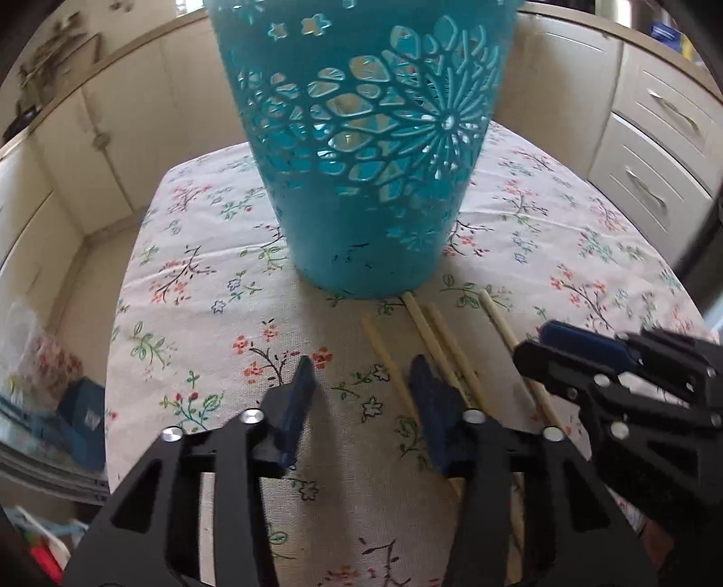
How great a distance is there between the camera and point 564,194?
0.23m

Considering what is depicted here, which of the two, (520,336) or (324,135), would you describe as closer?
(324,135)

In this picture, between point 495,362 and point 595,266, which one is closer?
point 495,362

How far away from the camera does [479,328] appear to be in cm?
14.0

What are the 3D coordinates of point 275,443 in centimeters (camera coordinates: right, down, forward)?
(-2.5, 4.4, 7.1)

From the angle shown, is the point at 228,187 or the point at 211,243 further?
the point at 228,187

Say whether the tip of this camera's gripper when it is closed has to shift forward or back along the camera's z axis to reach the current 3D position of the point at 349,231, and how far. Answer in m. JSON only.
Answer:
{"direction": "back", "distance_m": 0.020}

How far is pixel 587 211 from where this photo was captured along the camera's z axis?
0.21m

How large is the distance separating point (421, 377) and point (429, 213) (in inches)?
2.62

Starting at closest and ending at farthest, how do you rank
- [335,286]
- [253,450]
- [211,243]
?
[253,450], [335,286], [211,243]

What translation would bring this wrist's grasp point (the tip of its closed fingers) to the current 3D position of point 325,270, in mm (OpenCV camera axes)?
(-17, -46, 9)

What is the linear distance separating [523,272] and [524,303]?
2.7 centimetres

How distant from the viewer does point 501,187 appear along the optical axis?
0.746 ft

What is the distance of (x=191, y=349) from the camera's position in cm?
13.3

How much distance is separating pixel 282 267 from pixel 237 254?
38 mm

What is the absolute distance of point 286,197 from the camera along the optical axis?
10.8 cm

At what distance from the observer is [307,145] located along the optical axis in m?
0.08

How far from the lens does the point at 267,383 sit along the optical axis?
0.12 m

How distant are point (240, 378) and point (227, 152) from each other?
28.8 cm

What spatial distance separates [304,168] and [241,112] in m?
0.04

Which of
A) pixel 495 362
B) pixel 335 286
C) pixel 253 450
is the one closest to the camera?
pixel 253 450

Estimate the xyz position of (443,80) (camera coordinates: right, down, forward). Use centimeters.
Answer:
(2.4, -6.2, 6.1)

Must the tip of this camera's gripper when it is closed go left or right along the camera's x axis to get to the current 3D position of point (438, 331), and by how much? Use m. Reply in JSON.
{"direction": "right", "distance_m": 0.041}

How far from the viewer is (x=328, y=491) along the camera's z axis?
0.304 ft

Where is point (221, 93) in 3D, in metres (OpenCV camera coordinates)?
(-0.479, -0.691, 0.688)

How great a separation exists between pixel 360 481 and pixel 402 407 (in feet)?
0.12

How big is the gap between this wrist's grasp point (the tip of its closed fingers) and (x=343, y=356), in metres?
0.009
